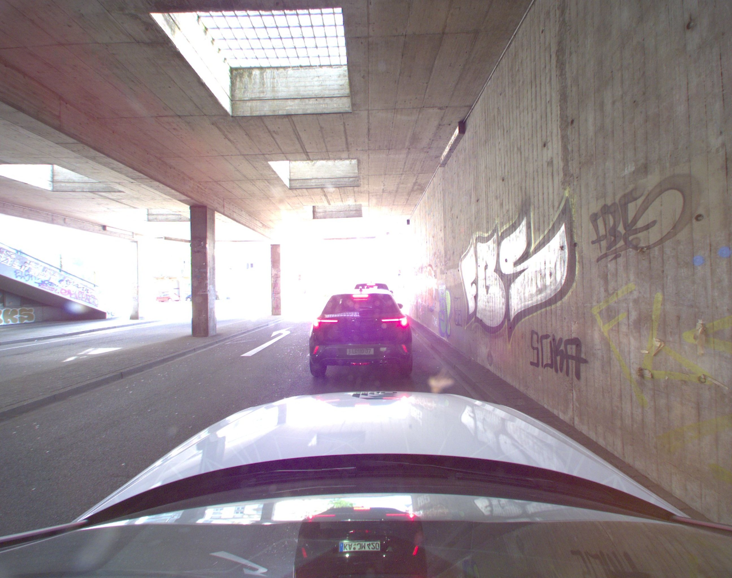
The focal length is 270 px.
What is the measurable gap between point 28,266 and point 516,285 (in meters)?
19.0

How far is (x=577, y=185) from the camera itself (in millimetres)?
2677

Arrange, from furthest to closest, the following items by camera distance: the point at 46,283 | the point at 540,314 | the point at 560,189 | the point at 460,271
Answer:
1. the point at 46,283
2. the point at 460,271
3. the point at 540,314
4. the point at 560,189

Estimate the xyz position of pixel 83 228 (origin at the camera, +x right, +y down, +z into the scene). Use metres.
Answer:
(-13.28, -2.68, 12.64)

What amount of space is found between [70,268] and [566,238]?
22.8m

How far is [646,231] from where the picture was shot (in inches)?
79.8

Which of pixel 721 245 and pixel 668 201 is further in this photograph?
pixel 668 201

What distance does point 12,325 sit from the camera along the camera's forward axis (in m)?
12.7

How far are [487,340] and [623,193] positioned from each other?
3.10 meters

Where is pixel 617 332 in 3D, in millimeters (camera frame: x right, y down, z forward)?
(2039, 370, 2269)

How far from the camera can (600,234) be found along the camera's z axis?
2400mm

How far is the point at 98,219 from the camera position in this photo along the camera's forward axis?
483 inches

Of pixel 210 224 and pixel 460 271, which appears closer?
pixel 460 271

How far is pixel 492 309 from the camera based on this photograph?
15.0 feet

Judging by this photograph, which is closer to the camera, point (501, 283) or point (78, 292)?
point (501, 283)

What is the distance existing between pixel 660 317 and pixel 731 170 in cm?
95

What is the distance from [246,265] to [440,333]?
4731 centimetres

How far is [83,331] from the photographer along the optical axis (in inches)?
455

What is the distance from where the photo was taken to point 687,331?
177 centimetres

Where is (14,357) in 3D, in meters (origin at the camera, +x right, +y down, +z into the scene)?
(-8.82, 1.72, 6.78)

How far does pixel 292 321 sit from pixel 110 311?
11.5m

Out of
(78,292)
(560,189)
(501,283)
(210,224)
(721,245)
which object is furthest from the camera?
(78,292)

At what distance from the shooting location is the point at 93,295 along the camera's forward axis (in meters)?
14.8
